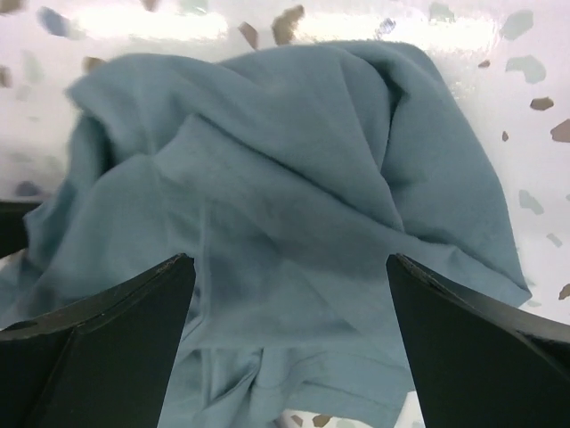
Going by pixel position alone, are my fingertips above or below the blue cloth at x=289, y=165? below
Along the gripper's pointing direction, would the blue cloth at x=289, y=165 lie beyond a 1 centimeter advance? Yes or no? yes
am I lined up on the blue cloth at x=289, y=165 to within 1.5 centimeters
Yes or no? no
